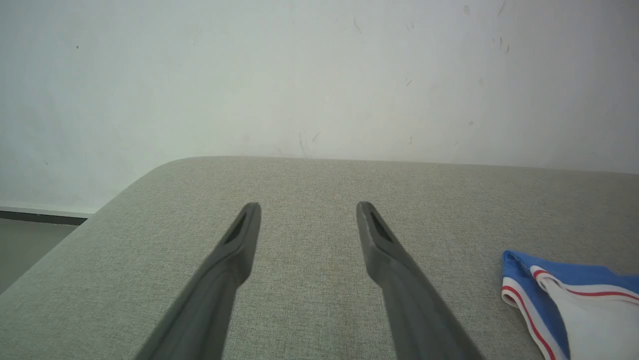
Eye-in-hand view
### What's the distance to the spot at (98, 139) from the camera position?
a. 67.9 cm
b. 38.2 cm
a

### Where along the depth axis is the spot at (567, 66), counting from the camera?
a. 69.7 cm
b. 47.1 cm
b

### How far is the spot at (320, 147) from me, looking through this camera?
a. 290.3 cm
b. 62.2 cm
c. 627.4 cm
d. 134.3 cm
b

